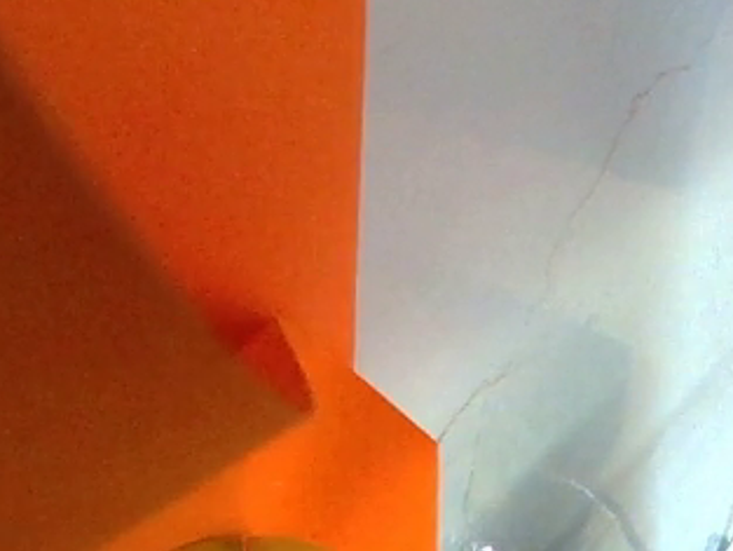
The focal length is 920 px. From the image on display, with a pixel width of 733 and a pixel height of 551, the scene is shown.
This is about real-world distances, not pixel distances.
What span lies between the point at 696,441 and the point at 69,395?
268 mm

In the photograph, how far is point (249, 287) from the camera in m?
0.080

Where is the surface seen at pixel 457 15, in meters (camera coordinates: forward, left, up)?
(0.095, -0.009, 0.027)

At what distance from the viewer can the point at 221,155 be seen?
7.2cm

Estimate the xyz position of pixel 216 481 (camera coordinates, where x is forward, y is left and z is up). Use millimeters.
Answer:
(84, 14, -19)

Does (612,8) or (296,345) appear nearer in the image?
(296,345)

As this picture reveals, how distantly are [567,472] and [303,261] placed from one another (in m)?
0.124

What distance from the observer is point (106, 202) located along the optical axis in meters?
0.064

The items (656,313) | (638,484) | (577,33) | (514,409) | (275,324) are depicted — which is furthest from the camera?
(638,484)

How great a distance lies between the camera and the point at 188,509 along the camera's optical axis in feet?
0.273

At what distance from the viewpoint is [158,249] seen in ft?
0.229

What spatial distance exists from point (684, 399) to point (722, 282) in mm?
36

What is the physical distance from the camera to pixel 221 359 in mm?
80

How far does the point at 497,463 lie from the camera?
0.156 m

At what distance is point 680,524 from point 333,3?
0.301 metres

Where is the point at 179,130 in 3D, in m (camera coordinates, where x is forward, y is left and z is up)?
(0.068, 0.014, 0.011)

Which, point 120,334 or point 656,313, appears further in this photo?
point 656,313

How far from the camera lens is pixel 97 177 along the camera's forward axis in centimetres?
6.3

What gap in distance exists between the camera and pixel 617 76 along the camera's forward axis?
13.8cm

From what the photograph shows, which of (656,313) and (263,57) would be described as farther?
(656,313)

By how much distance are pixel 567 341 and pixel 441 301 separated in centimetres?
5.3

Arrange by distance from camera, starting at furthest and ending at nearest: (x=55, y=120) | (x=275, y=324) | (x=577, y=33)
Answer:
(x=577, y=33) > (x=275, y=324) > (x=55, y=120)

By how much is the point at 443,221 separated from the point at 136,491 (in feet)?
0.163
